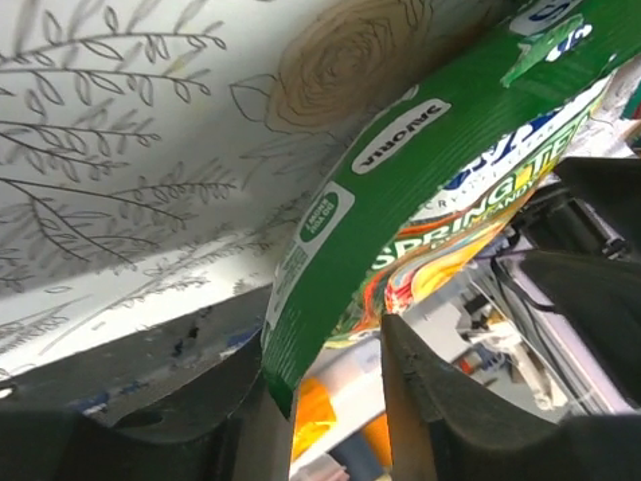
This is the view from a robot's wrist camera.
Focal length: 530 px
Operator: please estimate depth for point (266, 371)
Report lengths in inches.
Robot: Roughly 3.8in from the viewpoint.
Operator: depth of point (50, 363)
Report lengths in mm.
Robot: Looks like 170mm.
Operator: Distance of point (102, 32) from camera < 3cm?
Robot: No.
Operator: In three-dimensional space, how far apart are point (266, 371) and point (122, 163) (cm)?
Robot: approx 4.7cm
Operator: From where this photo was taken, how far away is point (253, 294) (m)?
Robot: Roughly 0.224m.
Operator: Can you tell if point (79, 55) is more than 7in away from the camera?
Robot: No.
